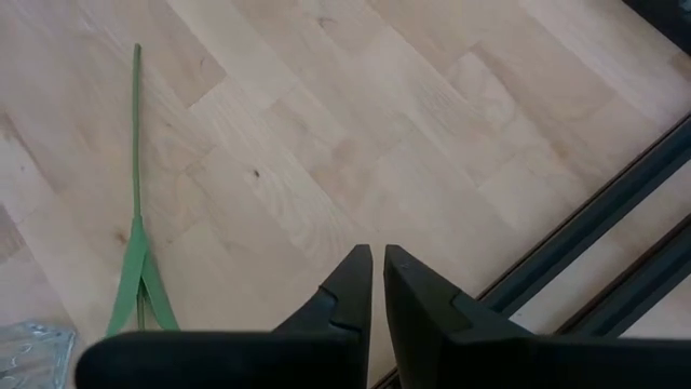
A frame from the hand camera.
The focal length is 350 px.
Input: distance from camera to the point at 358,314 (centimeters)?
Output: 6.3 centimeters
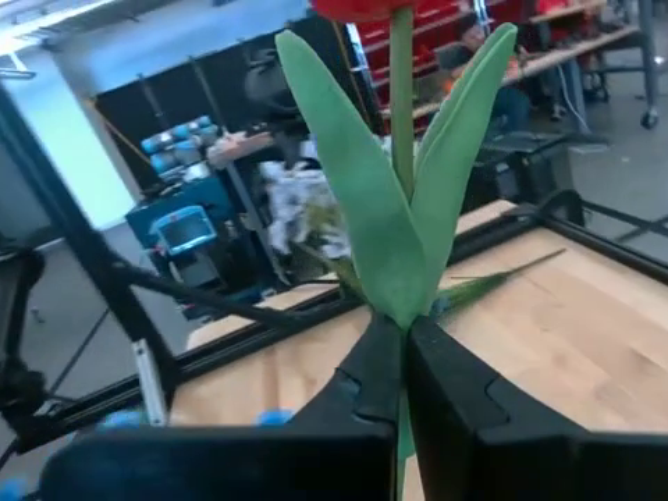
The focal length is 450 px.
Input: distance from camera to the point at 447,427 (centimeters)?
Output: 6.8 centimeters
